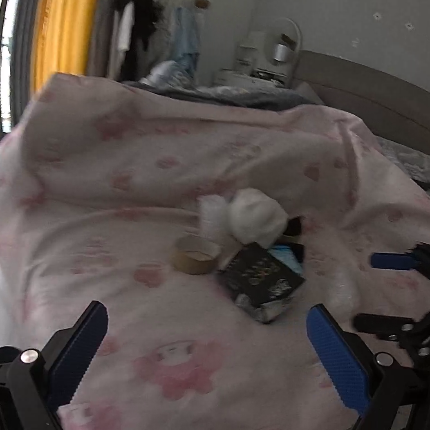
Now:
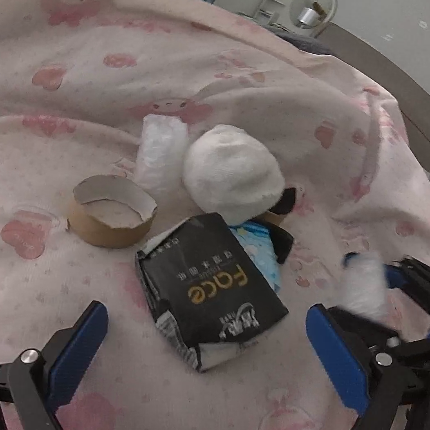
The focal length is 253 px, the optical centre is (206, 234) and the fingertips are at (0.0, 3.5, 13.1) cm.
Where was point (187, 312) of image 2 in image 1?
[251, 290]
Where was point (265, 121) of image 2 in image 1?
[270, 178]
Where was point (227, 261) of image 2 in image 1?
[266, 262]
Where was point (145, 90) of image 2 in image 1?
[191, 181]
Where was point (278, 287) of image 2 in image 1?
[300, 274]
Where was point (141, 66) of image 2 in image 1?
[182, 164]
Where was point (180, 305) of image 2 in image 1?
[247, 287]
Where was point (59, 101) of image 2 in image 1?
[134, 196]
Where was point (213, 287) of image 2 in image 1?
[261, 276]
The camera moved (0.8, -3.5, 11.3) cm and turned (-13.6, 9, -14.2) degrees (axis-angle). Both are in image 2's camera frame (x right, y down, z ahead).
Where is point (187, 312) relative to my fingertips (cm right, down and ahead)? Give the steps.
Same point in image 1: (251, 290)
Lens distortion: small
With the camera's turn undone = (251, 290) rotated by (13.6, -9, 14.2) degrees = (203, 233)
Parallax in y = 233 - 312 = -79 px
Pixels from centre = 233 - 234 = -1 px
Depth = (focal length · move down - pixels from centre · move ahead) / parallax = (253 · (-3.5) - (-1) · 11.3) / (-79) = (-885.5 - (-11.3)) / (-79) = -874.2 / (-79) = 11.1 cm
Right of the camera ≈ -0.9 cm
Down from the camera ≈ 3.6 cm
From the fingertips = (right, down, depth) - fingertips = (-0.9, 3.6, 11.1) - (0.0, 3.5, 13.1) = (-0.9, 0.1, -2.0) cm
Between the fingers? yes
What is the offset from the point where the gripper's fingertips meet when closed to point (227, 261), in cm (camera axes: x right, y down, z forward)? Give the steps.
Same point in image 1: (266, 262)
Lens distortion: small
With the camera's turn undone = (266, 262) rotated by (13.6, -9, 14.2) degrees = (224, 211)
Parallax in y = 211 - 261 = -50 px
Pixels from centre = 211 - 234 = -23 px
Depth = (focal length · move down - pixels from centre · move ahead) / parallax = (253 · (-3.5) - (-23) · 11.3) / (-50) = (-885.5 - (-259.9)) / (-50) = -625.6 / (-50) = 12.5 cm
Right of the camera = (x - centre x) · depth / focal length = (227 - 206) · 12.5 / 253 = 1.0 cm
Down from the camera = (y - centre y) · depth / focal length = (261 - 234) · 12.5 / 253 = 1.3 cm
From the fingertips = (right, down, depth) - fingertips = (1.0, 1.3, 12.5) - (0.0, 3.5, 13.1) = (1.0, -2.2, -0.6) cm
Between the fingers? no
